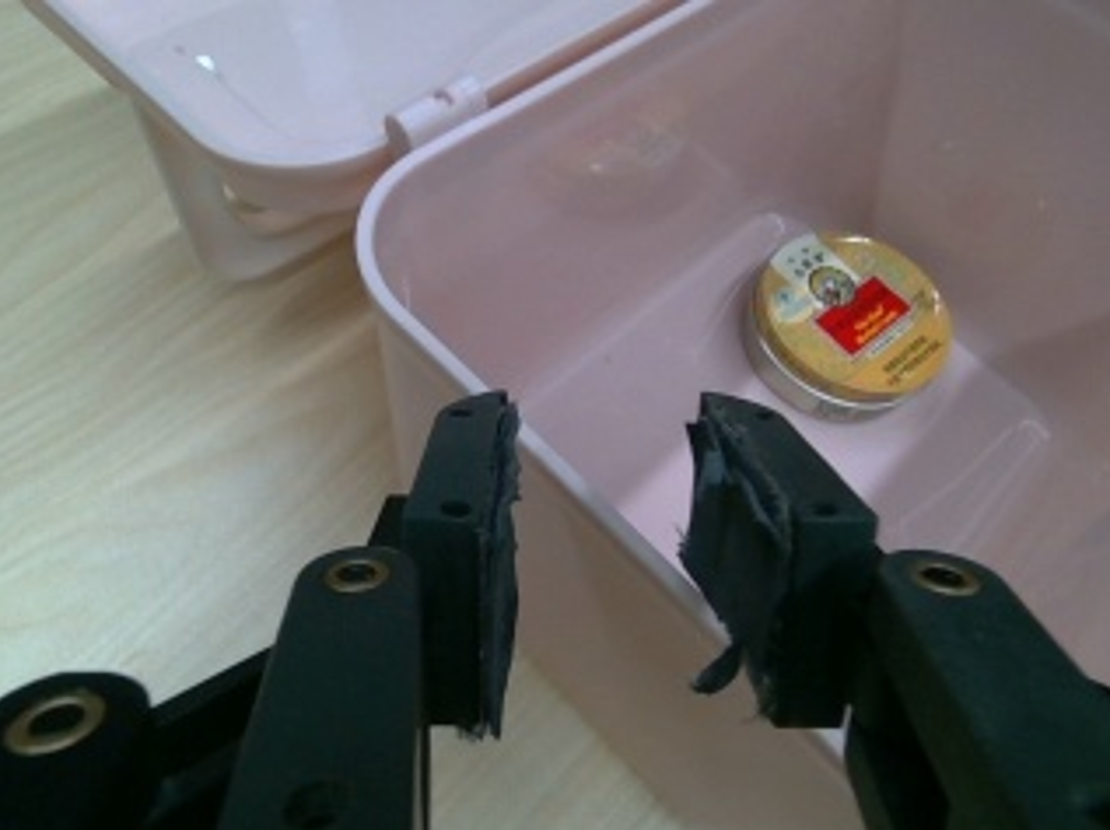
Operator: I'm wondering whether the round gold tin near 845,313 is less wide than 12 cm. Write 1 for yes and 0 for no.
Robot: 1
